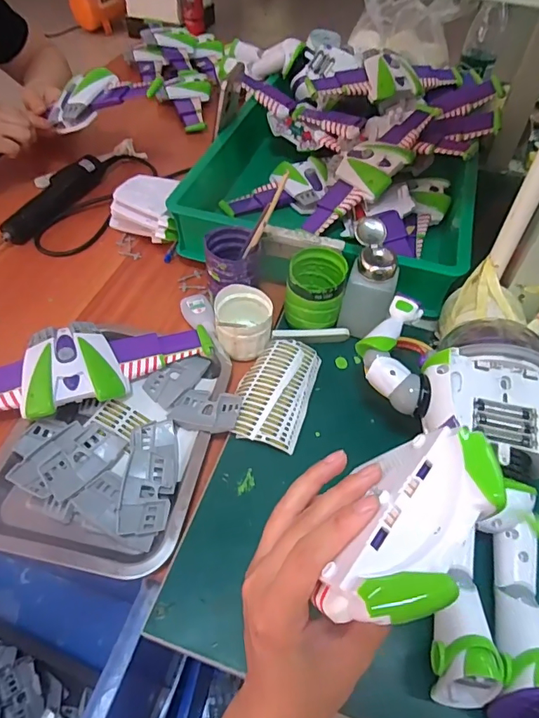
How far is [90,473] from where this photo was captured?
424 mm

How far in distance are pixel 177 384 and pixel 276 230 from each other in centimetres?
20.9

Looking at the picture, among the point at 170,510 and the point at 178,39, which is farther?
the point at 178,39

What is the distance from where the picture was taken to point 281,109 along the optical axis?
0.741 meters

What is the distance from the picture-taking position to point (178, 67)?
0.937 metres

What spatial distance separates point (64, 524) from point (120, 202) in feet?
1.339

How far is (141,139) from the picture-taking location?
2.775 feet

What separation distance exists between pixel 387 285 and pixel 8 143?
21.77 inches

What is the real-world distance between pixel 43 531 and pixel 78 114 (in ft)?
1.854

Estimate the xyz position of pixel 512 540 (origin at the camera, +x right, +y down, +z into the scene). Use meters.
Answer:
(0.192, 0.144, 0.364)

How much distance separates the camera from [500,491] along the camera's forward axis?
0.657ft

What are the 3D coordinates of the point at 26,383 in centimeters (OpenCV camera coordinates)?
(-23.6, 2.4, 44.6)

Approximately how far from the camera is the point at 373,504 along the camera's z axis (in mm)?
215

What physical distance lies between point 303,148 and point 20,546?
0.665 m

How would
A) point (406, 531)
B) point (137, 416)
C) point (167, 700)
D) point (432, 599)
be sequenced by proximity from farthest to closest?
point (167, 700) → point (137, 416) → point (406, 531) → point (432, 599)

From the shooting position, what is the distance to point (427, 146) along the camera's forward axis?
26.32 inches

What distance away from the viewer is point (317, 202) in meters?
0.667

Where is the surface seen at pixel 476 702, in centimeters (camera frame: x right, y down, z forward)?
(14.4, 23.9, 32.0)

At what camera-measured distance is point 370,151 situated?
0.643 meters

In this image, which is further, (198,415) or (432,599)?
(198,415)

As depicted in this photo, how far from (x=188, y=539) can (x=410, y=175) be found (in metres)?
0.644

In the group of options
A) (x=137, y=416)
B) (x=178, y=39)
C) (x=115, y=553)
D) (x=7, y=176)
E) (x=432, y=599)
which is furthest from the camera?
(x=178, y=39)

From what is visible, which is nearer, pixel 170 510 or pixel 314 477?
pixel 314 477
